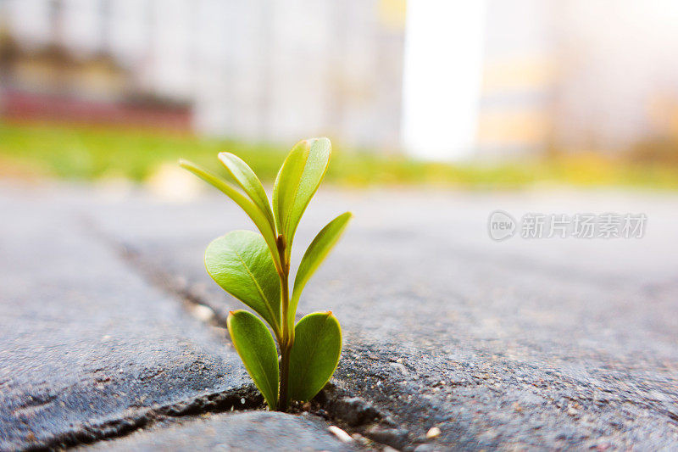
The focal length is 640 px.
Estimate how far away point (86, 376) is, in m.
0.15
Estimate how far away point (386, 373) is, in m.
0.16
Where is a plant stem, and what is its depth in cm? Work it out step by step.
Position in the image: (285, 328)
Opposite edges: (280, 238), (283, 411)
Size in pixels = sqrt((283 - 280)^2 + (411 - 238)^2) = 173 px
True size ≈ 3.8 cm
Depth = focal length * true size / size in pixels = 640 * 3.8 / 173 = 14.1 cm
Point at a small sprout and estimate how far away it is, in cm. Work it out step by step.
Position in the image: (271, 273)
Opposite edges: (286, 408), (294, 146)
Size in pixels = sqrt((294 - 286)^2 + (408 - 146)^2) = 262 px
True size ≈ 5.8 cm
Depth = focal length * true size / size in pixels = 640 * 5.8 / 262 = 14.2 cm
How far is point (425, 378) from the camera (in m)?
0.16
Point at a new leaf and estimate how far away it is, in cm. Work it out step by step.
Position in the image: (298, 184)
Opposite edges: (286, 255), (315, 138)
Size in pixels = sqrt((315 - 286)^2 + (255 - 138)^2) = 121 px
True size ≈ 2.5 cm
Depth = focal length * true size / size in pixels = 640 * 2.5 / 121 = 13.2 cm
